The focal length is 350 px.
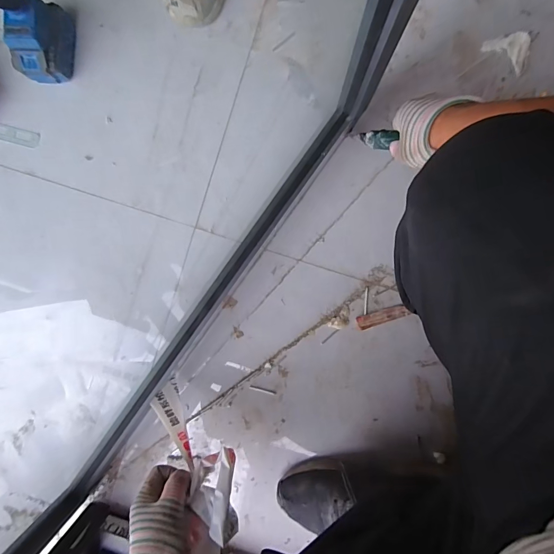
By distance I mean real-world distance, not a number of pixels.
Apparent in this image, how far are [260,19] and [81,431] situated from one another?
0.790m

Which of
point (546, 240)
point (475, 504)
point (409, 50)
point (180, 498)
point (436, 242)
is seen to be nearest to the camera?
point (546, 240)

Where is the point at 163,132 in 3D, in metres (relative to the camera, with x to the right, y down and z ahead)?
(-0.197, -0.252, 0.597)

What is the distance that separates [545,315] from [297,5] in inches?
24.37

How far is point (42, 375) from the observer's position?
626 mm

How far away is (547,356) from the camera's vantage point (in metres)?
0.213

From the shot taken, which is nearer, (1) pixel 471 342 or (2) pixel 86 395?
(1) pixel 471 342

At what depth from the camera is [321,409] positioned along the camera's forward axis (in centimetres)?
60.7

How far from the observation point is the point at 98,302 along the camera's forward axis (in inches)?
23.97

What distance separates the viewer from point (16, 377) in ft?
2.083

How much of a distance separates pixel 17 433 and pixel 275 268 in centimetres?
55.2

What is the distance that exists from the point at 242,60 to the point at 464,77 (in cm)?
36.7

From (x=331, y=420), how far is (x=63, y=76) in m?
0.745

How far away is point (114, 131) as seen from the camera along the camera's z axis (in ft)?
1.981

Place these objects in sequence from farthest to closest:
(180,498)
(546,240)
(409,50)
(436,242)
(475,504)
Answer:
1. (409,50)
2. (180,498)
3. (475,504)
4. (436,242)
5. (546,240)

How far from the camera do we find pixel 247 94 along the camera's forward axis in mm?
586

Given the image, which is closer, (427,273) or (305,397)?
(427,273)

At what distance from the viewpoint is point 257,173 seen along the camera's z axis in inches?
23.29

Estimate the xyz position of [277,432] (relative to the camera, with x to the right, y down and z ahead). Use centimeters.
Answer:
(0.1, 26.5, 61.3)

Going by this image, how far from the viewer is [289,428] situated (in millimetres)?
612

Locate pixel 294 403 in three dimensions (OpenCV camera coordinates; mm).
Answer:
(29, 214, 610)

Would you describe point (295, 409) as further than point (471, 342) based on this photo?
Yes

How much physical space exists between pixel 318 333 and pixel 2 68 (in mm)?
729
